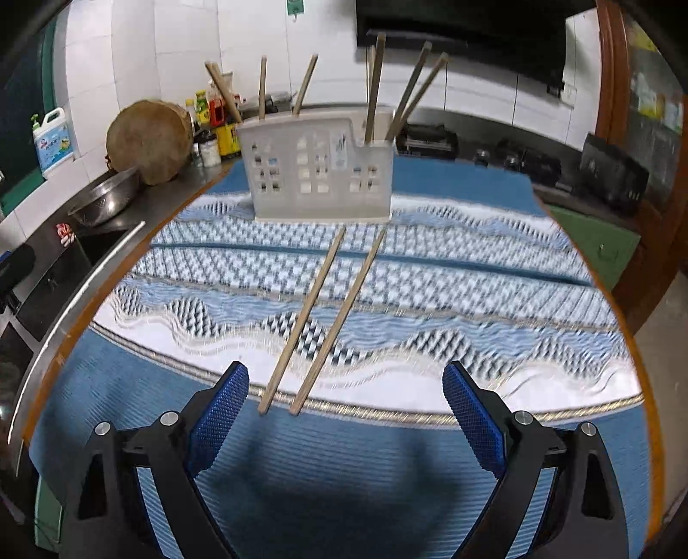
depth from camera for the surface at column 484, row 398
Around 8.0cm
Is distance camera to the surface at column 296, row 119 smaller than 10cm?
No
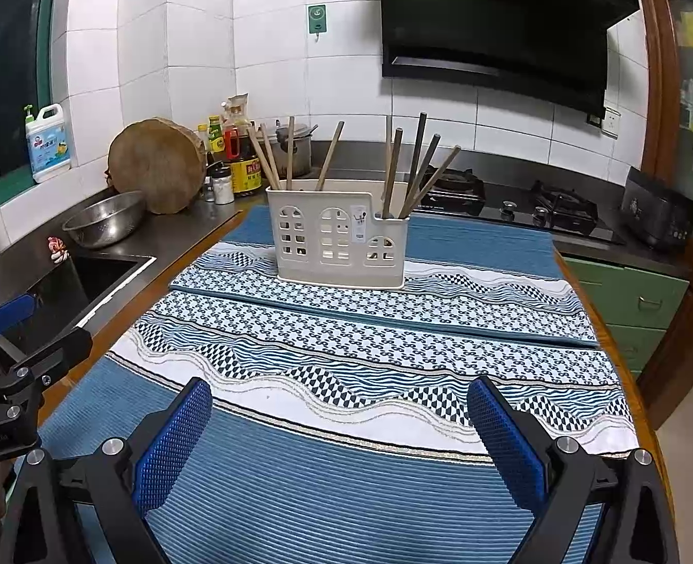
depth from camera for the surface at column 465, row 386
Around 30.9cm
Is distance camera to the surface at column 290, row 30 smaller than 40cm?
No
